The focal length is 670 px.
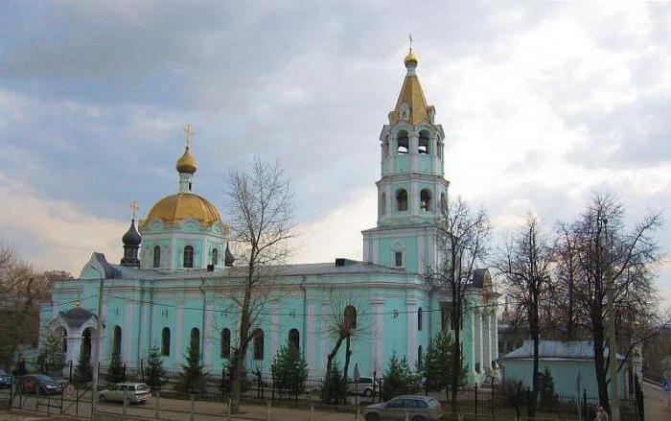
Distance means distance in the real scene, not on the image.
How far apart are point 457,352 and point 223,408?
1066 cm

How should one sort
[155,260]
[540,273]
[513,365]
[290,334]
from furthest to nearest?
1. [155,260]
2. [290,334]
3. [513,365]
4. [540,273]

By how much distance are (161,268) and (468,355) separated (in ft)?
85.9

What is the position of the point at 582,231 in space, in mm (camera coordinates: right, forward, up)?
(9460, 25828, -808)

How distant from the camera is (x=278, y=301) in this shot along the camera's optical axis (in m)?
43.7

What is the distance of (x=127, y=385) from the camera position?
3102 cm

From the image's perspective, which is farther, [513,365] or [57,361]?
[57,361]

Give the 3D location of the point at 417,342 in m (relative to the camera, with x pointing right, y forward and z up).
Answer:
(5.02, 41.25, -8.10)

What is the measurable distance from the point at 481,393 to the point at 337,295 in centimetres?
1034

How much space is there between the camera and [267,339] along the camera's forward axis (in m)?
44.3

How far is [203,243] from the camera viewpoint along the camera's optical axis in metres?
56.7

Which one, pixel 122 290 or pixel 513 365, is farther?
pixel 122 290

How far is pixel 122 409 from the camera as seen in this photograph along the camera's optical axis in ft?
94.3

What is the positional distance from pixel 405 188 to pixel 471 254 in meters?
14.7

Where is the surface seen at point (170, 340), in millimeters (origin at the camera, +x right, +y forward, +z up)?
(-11977, 48812, -9442)

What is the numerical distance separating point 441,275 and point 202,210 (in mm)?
30622

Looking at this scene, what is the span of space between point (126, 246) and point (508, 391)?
120 feet

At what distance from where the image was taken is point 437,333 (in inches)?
1650

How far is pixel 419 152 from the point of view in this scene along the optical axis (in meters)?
45.1

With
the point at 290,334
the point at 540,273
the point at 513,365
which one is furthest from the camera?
the point at 290,334

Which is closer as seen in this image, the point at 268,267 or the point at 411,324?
the point at 268,267

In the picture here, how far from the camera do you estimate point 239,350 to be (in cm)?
3014

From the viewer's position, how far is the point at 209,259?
57.6 metres
